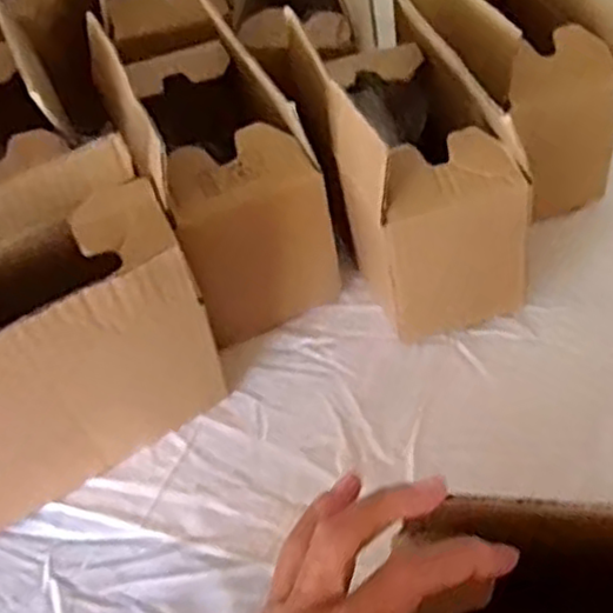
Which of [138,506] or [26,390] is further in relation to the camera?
[138,506]

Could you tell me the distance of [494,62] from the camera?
51.1 cm

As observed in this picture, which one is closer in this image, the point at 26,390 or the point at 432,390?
the point at 26,390

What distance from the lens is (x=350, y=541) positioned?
0.903 ft

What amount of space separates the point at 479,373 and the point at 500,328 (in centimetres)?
4.4

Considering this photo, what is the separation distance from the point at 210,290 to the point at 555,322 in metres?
0.244

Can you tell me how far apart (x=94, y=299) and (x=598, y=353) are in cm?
33.7

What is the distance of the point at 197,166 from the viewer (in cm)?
50.2

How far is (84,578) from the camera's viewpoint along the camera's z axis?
1.579ft

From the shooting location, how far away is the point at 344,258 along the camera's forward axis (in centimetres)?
58.3

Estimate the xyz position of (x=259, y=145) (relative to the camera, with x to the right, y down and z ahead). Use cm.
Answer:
(-2.7, -10.2, 51.9)

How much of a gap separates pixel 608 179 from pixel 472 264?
0.204 metres

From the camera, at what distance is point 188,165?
1.639 feet

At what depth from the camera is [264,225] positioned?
0.535 metres

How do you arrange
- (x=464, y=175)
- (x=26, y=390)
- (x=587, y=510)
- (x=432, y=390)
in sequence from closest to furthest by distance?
(x=587, y=510) < (x=26, y=390) < (x=464, y=175) < (x=432, y=390)

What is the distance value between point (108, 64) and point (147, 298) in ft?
0.675

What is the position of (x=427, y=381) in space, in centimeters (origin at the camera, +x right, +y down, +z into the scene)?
(8.2, 5.1, 52.2)

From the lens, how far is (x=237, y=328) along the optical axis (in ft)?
1.878

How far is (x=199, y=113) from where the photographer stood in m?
0.608

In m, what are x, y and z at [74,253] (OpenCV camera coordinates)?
(-0.127, -0.029, 0.477)

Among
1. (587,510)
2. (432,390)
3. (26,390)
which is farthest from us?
(432,390)

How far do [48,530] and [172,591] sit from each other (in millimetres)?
95

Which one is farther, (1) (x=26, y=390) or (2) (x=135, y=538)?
(2) (x=135, y=538)
